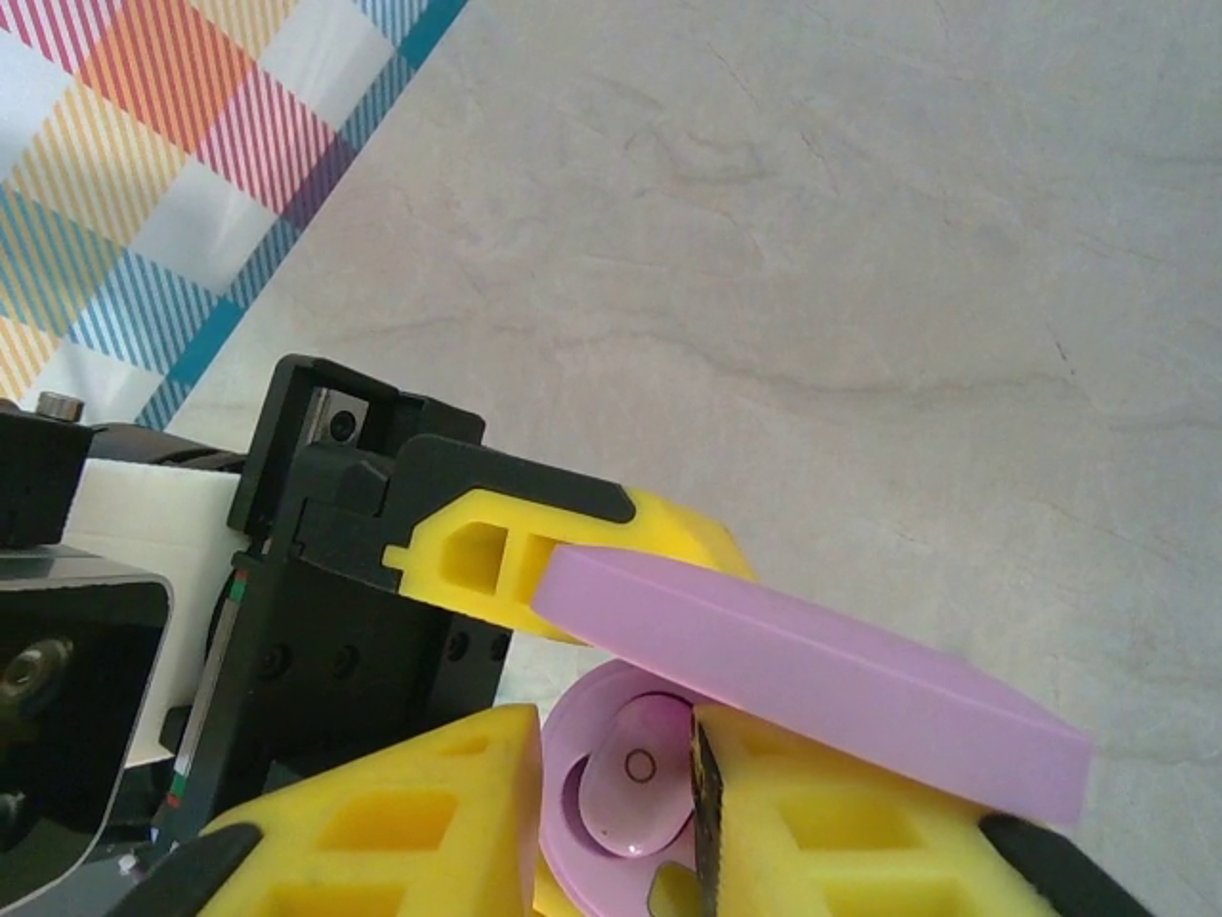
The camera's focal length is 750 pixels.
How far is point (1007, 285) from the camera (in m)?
0.376
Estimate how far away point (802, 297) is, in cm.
41.9
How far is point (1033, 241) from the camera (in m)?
0.375
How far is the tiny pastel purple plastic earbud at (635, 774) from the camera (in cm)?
9.6
